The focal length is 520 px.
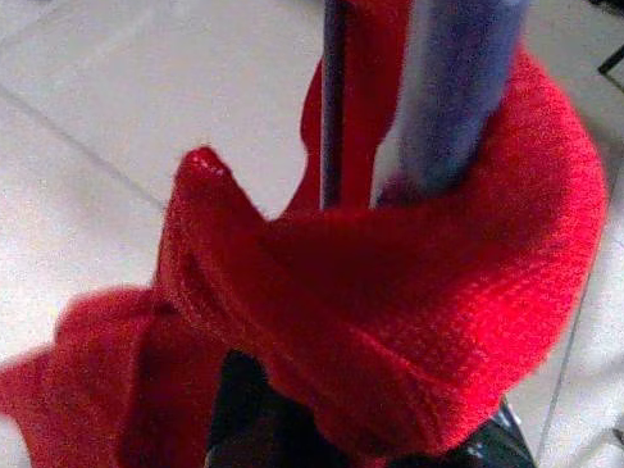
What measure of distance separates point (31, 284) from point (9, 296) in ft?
0.096

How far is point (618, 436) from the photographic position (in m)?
0.868

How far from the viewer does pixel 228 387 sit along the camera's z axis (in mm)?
68

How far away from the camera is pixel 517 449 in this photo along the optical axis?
64mm

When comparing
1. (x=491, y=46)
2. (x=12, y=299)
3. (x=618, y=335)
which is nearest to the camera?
(x=491, y=46)

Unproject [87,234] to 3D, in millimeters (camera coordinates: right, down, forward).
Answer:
(-313, 1, 717)

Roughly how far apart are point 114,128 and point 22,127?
12.8 centimetres

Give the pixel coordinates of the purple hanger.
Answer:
[467,40]

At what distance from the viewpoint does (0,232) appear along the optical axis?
67.7 cm

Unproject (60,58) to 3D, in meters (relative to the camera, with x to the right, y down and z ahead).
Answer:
(-0.396, -0.277, 0.798)

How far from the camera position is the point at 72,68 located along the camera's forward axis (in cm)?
79.7

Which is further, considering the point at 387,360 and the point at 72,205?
the point at 72,205

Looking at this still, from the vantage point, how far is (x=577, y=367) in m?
0.892

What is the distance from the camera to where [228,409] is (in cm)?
6.5

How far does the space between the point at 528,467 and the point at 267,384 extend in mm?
33

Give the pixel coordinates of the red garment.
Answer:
(396, 298)

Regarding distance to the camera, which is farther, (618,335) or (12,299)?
(618,335)

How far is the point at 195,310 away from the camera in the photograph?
0.207 ft

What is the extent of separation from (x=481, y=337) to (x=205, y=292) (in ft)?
0.101
